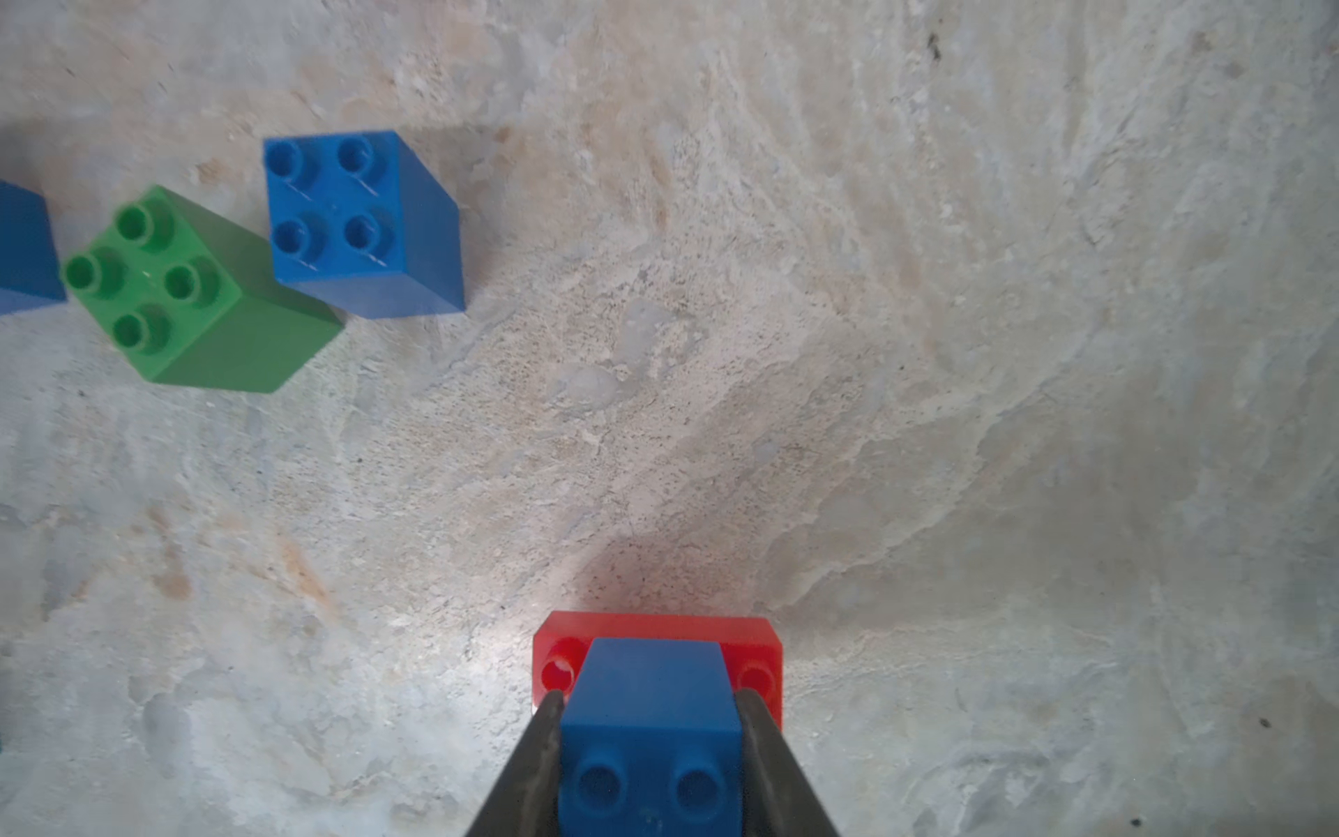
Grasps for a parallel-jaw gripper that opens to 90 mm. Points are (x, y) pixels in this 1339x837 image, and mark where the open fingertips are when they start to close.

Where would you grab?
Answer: [[351, 109], [441, 383]]

